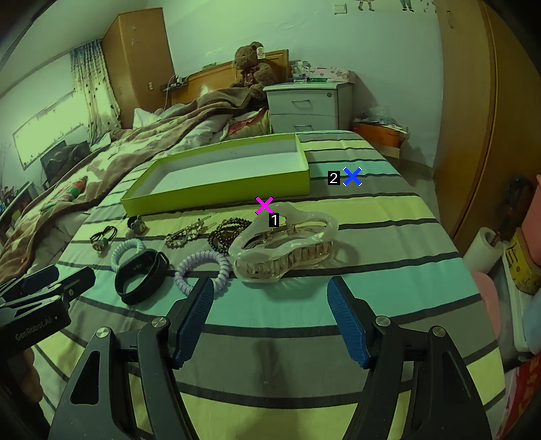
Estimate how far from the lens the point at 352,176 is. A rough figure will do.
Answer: about 27 cm
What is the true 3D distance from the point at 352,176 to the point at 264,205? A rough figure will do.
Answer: about 13 cm
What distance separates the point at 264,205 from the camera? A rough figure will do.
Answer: about 24 cm
